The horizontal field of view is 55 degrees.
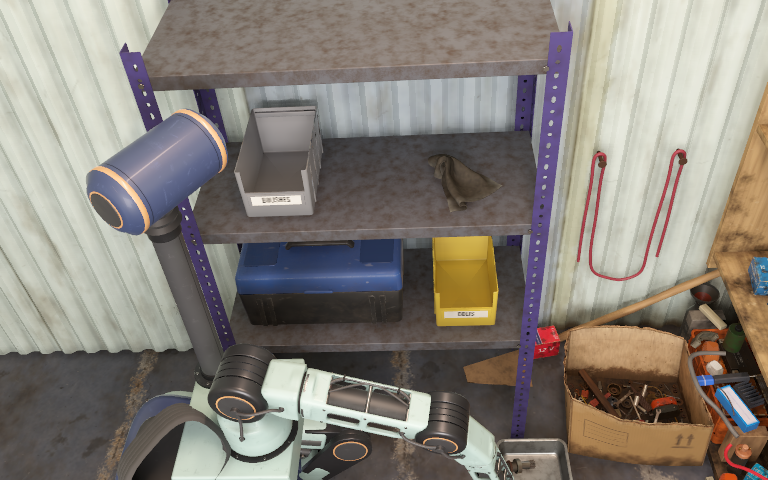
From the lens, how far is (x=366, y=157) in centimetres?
170.3

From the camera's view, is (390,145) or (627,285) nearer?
(390,145)

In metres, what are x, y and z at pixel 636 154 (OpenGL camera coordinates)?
(0.642, 0.218, -1.866)

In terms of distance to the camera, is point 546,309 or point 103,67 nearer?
point 103,67

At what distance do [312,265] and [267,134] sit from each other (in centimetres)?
32.4

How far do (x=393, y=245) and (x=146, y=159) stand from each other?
0.814 m

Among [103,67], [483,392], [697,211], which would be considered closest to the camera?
[103,67]

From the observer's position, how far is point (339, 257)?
175.6 centimetres

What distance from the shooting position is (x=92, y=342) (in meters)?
2.364

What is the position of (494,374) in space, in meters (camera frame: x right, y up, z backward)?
(0.335, -0.408, -2.224)

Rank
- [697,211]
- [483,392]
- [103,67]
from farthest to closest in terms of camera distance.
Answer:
[483,392] → [697,211] → [103,67]

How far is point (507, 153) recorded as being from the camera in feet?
5.509

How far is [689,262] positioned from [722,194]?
0.268 metres

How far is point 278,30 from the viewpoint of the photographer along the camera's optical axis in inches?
54.28

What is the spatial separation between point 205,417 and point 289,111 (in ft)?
2.282

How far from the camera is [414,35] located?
133.1cm

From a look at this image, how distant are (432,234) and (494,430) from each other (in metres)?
0.816

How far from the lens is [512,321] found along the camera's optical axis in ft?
5.936

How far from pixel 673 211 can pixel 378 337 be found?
884 mm

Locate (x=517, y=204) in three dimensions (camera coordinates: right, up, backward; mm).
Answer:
(282, 75, -1550)

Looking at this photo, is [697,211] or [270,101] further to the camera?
[697,211]

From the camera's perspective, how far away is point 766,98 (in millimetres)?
1585

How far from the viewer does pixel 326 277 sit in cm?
172.1
